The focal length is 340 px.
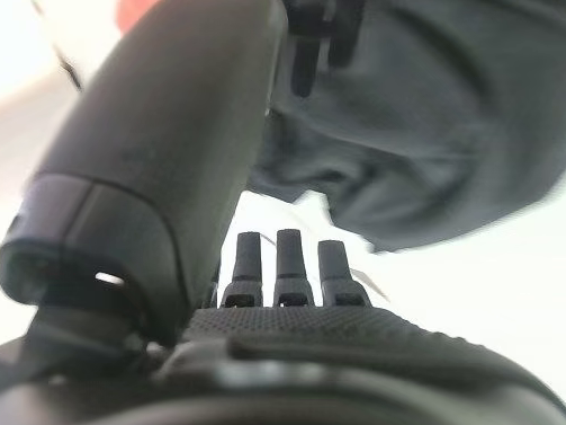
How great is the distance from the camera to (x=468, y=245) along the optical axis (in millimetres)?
403

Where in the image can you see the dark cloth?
[445, 118]

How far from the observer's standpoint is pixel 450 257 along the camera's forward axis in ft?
1.400

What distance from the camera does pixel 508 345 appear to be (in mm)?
459

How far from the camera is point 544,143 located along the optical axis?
10.86 inches

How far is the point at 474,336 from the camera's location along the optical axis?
48.5 cm
